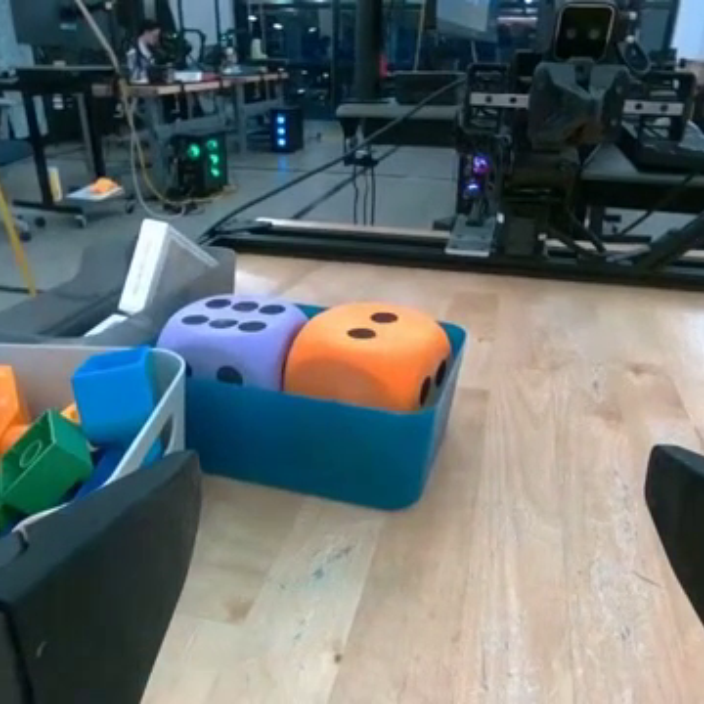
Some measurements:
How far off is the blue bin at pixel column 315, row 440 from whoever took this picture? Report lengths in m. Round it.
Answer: 0.34 m
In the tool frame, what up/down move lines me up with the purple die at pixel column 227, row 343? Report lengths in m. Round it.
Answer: down by 0.06 m
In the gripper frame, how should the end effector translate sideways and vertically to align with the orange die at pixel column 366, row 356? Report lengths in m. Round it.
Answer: left by 0.01 m / down by 0.06 m
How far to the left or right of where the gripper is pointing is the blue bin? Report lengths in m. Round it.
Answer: left by 0.04 m
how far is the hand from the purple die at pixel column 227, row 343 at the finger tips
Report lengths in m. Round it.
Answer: 0.27 m
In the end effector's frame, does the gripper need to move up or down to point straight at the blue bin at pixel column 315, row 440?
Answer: down
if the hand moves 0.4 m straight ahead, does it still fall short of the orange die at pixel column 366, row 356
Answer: no
